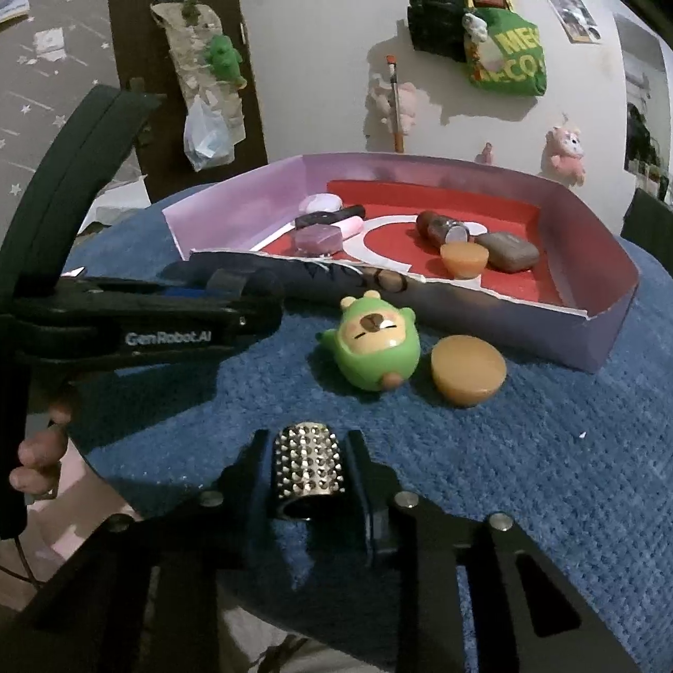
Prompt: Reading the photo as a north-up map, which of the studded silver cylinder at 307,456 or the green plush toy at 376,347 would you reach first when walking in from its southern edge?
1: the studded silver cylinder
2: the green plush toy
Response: 1

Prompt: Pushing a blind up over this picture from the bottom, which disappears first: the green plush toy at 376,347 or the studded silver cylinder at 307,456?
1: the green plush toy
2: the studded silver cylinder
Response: 2

